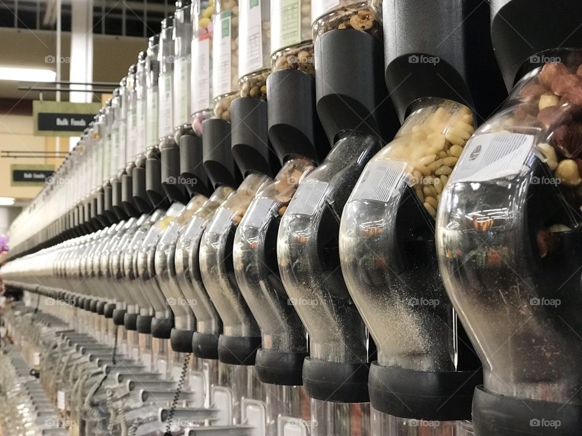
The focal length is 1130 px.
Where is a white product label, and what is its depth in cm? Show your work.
Position in the image: (221, 55)
Edges: (220, 95), (222, 12)
Size in the image = √((222 - 220)² + (95 - 12)²) = 83 px
Real size ≈ 13.7 cm
Depth = focal length × real size / size in the image = 1130 × 13.7 / 83 = 186.5 cm
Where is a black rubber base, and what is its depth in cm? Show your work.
Position in the image: (422, 392)
Edges: (368, 389), (472, 396)
Size in the image = √((472 - 368)² + (396 - 389)²) = 104 px
Real size ≈ 11.1 cm
Depth = focal length × real size / size in the image = 1130 × 11.1 / 104 = 120.6 cm
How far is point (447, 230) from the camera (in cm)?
108.5
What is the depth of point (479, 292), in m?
1.073
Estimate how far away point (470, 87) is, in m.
1.228
